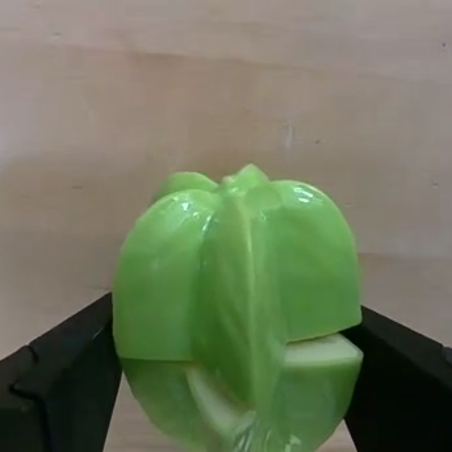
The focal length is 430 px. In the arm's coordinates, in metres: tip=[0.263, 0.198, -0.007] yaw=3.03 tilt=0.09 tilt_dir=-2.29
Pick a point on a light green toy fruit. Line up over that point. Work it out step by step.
Light green toy fruit: pixel (235, 334)
Going straight down, the gripper lands at: (230, 315)
Gap right in the picture: about -0.003 m
Gap up in the picture: about 0.011 m, ignoring height (the point only appears below the landing spot because of the viewpoint)
Picture right, in the arm's axes = (cos(yaw), sin(yaw)) = (cos(3.03), sin(3.03)) = (-0.994, 0.111)
Picture up, in the arm's axes = (-sin(yaw), cos(yaw)) = (-0.111, -0.994)
Move = gap right * picture right + gap up * picture up = -0.003 * (-0.994, 0.111) + 0.011 * (-0.111, -0.994) = (0.002, -0.011) m
Target = tip + move = (0.263, 0.198) + (0.002, -0.011) = (0.265, 0.187) m
Distance to move = sqrt(0.002^2 + (-0.011)^2) = 0.011 m
Already lined up (within 0.02 m)? 0.011 < 0.02, so yes
